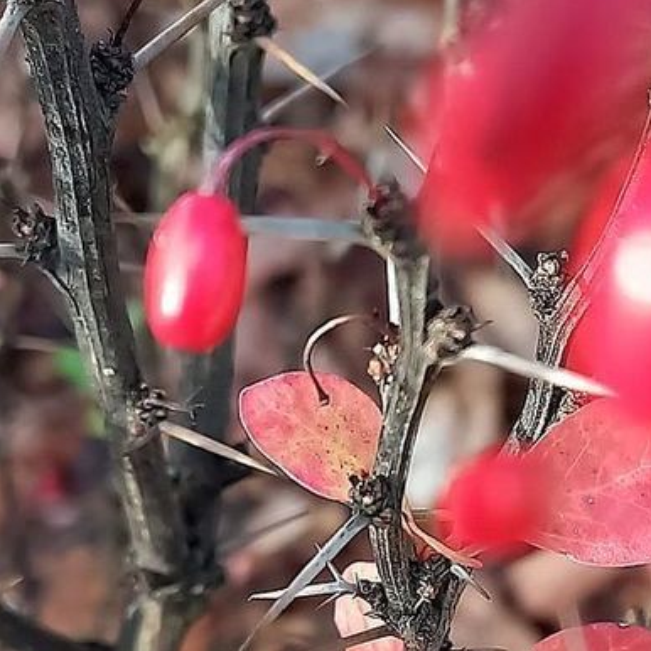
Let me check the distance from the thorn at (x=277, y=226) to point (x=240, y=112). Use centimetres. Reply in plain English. About 3.1 cm.
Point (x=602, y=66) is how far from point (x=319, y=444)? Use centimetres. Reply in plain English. Around 4.4 cm, point to point.
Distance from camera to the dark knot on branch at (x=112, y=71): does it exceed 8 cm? Yes.
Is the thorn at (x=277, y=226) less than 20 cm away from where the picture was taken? Yes.
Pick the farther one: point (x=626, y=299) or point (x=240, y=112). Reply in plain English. The farther one is point (x=240, y=112).
